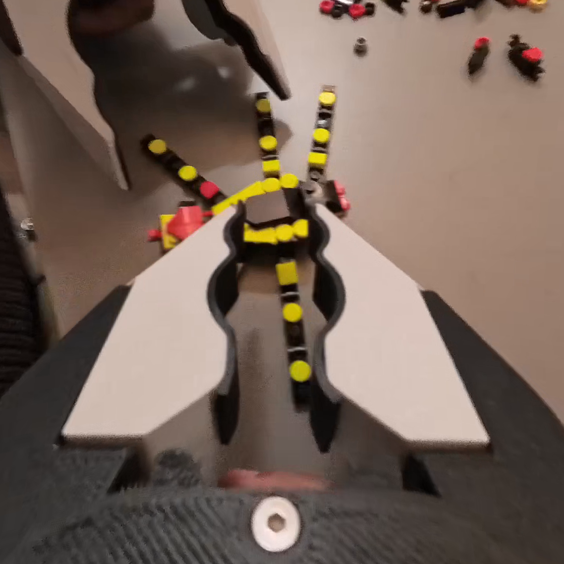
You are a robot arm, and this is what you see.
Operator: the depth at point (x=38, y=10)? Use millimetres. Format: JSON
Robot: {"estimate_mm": 146}
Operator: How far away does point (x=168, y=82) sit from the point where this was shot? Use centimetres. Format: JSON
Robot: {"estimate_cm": 22.7}
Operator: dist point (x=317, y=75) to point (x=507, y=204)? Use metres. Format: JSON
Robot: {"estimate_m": 0.123}
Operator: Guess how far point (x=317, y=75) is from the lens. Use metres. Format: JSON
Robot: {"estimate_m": 0.222}
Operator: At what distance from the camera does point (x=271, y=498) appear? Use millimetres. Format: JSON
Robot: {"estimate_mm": 56}
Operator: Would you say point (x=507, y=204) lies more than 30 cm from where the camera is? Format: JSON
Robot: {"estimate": false}
